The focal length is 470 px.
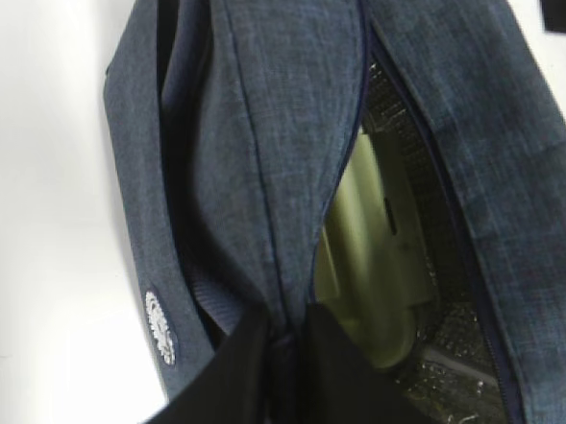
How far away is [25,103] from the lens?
292 mm

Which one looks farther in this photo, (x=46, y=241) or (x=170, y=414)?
(x=46, y=241)

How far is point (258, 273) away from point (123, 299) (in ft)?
0.68

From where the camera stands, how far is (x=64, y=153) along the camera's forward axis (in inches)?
11.55

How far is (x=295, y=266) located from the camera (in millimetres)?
107

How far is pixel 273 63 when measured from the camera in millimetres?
113

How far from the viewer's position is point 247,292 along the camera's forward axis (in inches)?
4.54

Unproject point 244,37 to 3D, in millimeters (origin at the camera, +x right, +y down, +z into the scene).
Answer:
(-9, -42, 113)

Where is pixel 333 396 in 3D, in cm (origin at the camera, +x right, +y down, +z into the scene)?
(0.8, 3.1, 8.0)

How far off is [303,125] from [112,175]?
0.714 ft

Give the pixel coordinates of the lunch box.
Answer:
[367, 273]

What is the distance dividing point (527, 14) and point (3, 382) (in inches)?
18.28

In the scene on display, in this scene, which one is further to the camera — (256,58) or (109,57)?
(109,57)

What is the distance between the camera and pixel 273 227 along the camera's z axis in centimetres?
10.7

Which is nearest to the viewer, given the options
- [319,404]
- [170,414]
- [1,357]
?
[170,414]

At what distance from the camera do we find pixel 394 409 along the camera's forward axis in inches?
2.93

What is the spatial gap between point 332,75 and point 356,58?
12 mm

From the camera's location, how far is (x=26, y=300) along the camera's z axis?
0.909ft
